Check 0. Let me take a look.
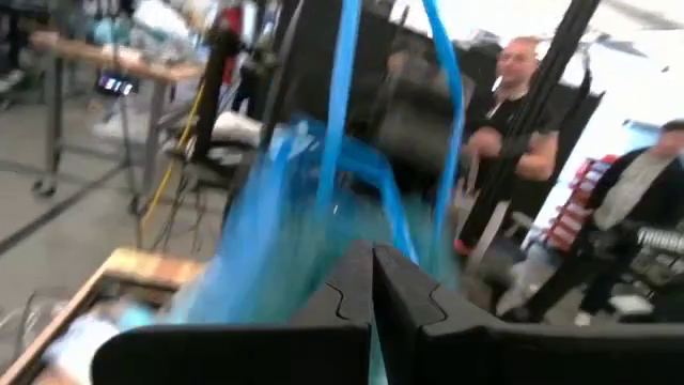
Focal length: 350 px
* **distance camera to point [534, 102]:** 646 millimeters.
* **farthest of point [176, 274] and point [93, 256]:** Point [93, 256].
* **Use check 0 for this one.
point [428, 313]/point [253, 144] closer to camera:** Point [428, 313].
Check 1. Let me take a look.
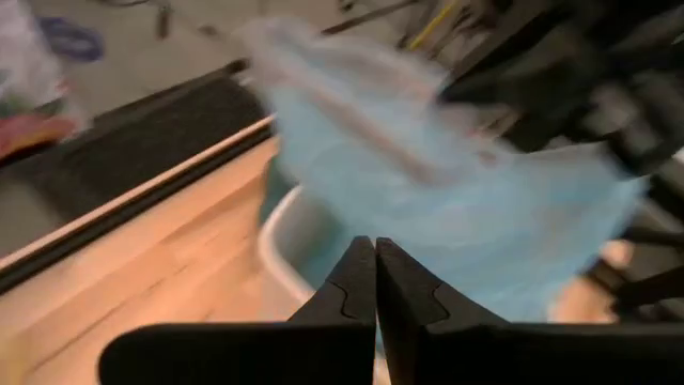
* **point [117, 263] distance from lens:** 464 millimeters.
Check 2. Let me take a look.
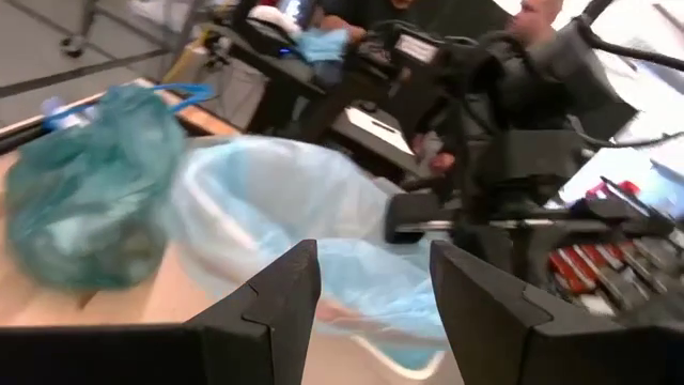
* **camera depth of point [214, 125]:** 852 millimeters.
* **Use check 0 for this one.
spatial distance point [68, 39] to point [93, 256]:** 1344 millimeters.
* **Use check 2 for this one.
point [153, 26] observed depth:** 2946 millimeters.
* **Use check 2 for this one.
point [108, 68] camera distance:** 2386 millimeters.
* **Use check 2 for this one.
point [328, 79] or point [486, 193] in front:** Point [486, 193].
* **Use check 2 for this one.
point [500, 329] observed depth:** 67 millimeters.
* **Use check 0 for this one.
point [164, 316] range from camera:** 682 millimeters.
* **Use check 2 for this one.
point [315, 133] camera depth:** 741 millimeters.
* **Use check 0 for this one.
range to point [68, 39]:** 2115 millimeters.
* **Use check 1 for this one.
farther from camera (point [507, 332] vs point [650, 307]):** Point [650, 307].
